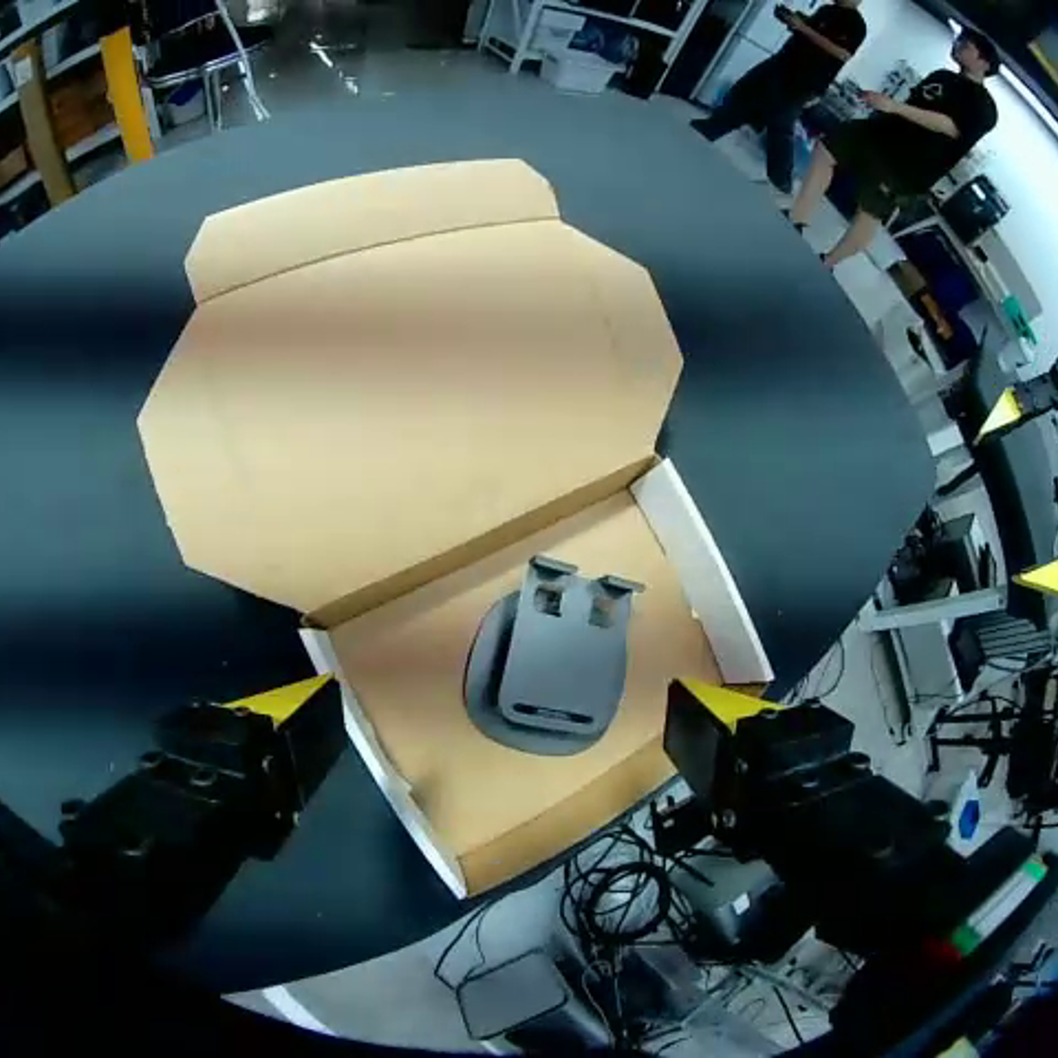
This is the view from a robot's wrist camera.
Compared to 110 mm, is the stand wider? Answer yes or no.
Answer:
No.
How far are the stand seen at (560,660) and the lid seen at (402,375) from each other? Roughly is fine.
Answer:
145 mm.
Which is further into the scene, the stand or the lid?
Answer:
The stand.
